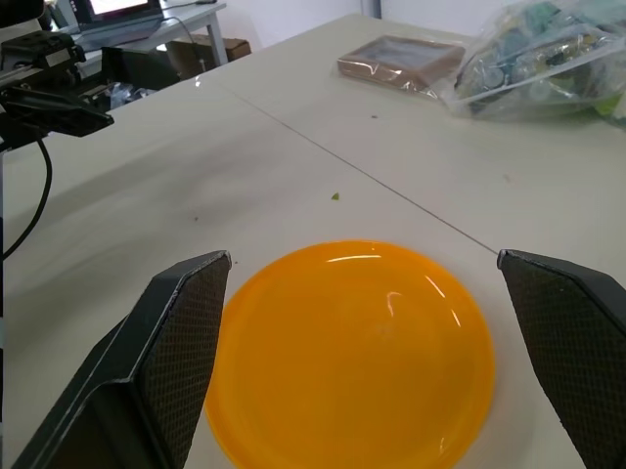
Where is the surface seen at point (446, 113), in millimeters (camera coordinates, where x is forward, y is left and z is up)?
(510, -185, 160)

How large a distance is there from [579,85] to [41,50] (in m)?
0.48

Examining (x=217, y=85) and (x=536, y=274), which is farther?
(x=217, y=85)

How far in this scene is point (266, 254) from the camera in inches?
14.70

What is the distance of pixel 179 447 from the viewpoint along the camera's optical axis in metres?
0.07

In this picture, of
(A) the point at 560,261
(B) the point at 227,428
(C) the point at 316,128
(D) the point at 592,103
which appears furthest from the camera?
(C) the point at 316,128

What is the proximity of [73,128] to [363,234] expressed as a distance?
0.821ft

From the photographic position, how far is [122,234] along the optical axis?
0.43m

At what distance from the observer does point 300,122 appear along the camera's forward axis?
559mm

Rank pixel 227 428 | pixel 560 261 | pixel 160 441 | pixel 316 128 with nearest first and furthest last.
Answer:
pixel 160 441
pixel 560 261
pixel 227 428
pixel 316 128

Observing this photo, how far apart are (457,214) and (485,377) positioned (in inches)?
6.92

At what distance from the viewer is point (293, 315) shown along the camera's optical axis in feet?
1.01

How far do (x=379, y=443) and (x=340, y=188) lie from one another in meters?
0.27

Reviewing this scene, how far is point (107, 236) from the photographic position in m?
0.43

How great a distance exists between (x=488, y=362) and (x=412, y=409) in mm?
58

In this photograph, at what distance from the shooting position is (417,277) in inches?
12.14

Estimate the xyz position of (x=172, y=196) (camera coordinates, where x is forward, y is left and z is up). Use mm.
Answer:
(468, 164, 45)

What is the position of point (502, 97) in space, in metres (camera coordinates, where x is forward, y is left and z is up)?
(0.429, -0.219, 0.154)

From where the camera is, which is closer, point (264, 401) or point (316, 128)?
point (264, 401)

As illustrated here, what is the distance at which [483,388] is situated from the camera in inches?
9.22

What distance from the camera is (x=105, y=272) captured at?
1.272 ft

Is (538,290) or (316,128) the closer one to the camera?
(538,290)

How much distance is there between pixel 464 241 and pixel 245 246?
207 millimetres
